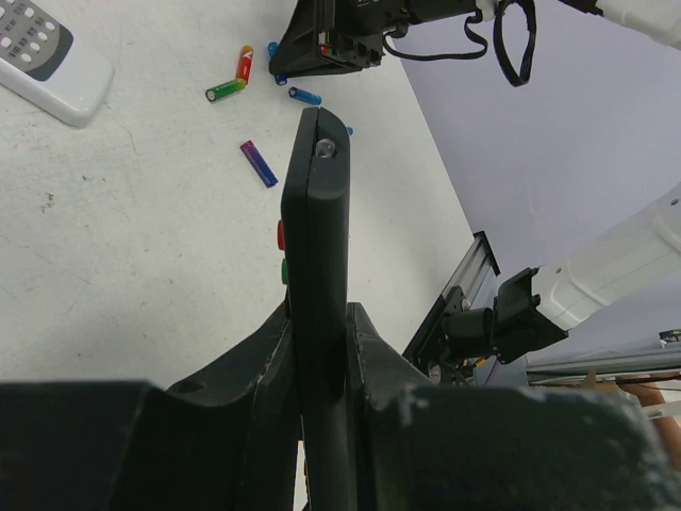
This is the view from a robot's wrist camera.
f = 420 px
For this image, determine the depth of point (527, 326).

46.5 centimetres.

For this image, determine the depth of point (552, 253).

74.8 centimetres.

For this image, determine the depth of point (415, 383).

7.7 centimetres.

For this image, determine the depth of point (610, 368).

73.8 centimetres.

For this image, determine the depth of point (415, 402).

3.3 centimetres.

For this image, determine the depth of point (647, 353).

71.0 centimetres.

